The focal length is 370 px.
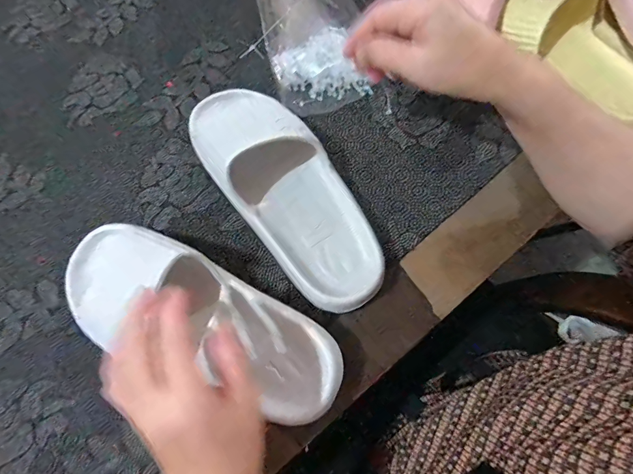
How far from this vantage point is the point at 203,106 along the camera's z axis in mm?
403

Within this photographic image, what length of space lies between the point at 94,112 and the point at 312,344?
0.369 metres

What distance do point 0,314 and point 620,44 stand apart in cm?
69.5

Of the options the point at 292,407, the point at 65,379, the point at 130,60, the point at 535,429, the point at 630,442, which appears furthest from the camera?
the point at 130,60

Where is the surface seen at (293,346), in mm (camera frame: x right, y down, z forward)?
(-20, 92, 311)

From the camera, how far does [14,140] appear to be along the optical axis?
0.417 meters

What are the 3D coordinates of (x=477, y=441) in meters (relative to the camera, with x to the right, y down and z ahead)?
(0.122, 0.155, 0.283)

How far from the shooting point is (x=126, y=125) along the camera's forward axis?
1.382ft

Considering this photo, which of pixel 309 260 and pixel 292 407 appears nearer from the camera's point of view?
pixel 292 407

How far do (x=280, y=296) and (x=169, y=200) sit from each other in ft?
0.519

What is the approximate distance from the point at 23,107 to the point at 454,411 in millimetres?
579

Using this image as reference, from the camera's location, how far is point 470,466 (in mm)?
276

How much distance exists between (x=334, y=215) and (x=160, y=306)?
0.585 feet

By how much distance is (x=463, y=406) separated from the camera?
1.143 feet

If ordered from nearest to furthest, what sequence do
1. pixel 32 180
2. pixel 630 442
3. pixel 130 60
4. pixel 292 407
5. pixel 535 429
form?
pixel 630 442 < pixel 535 429 < pixel 292 407 < pixel 32 180 < pixel 130 60

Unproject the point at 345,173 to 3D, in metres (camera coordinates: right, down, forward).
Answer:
(0.031, -0.068, 0.396)

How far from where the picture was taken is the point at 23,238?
1.245 feet

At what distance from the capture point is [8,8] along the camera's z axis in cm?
47.6

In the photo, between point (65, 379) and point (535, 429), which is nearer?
point (535, 429)

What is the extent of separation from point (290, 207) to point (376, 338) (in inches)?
5.81

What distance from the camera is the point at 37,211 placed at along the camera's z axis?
0.387m

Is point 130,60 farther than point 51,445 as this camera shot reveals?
Yes

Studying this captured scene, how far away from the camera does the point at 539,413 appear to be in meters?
0.260
